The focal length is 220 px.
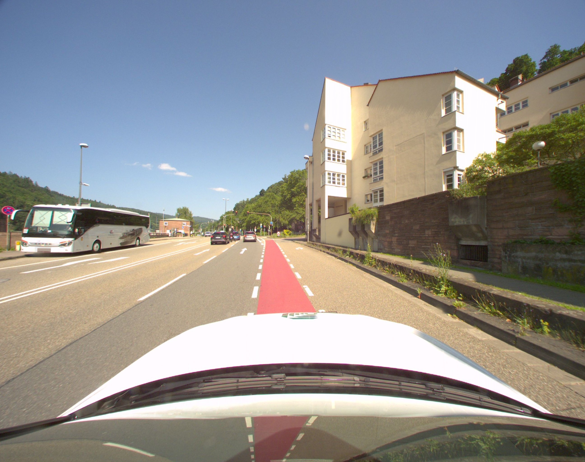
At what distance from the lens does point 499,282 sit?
5534 millimetres

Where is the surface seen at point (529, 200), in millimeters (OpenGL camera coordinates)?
(7060, 869, -6634)

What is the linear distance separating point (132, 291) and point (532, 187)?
1186 cm

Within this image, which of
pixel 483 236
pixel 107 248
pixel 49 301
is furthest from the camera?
pixel 107 248

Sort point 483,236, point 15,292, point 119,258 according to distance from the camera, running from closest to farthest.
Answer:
point 15,292 < point 483,236 < point 119,258

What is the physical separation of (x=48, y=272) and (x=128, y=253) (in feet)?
26.8

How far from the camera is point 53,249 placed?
13.8 m

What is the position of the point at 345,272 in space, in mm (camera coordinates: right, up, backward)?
(1789, -1538, -7959)

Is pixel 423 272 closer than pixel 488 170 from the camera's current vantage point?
Yes

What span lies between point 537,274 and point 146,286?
1088cm

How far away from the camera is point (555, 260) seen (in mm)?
5522

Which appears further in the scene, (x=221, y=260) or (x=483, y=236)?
(x=221, y=260)

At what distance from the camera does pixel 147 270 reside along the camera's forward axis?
9171 millimetres

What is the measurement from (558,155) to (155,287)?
21.6 meters

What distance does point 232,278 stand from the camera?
23.9ft

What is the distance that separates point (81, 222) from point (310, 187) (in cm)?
2348

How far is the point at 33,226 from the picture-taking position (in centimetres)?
1389

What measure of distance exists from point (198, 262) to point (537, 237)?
13057 mm

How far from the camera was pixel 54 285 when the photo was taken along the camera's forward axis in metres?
6.68

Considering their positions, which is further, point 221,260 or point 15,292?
point 221,260

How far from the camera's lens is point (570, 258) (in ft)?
17.3

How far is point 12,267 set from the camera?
10437mm

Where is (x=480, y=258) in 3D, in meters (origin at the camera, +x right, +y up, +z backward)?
(6.90, -1.08, -8.22)
